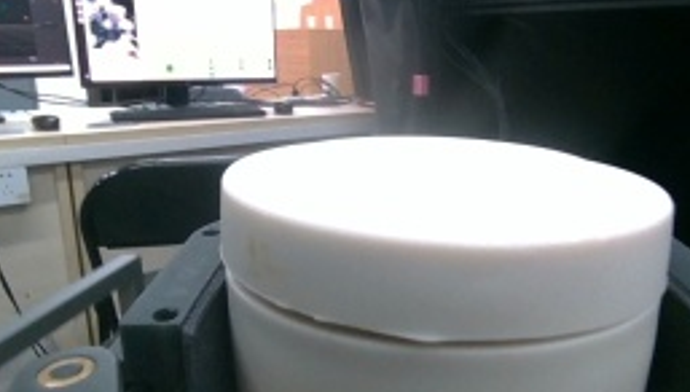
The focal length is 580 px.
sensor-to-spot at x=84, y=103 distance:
1.9 m.
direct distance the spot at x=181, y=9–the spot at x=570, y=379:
1.9 m.
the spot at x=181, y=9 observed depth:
1.8 m.
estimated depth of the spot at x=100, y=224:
1.1 m.
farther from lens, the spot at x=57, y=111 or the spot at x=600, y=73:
The spot at x=57, y=111.
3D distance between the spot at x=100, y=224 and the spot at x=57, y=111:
0.9 m.
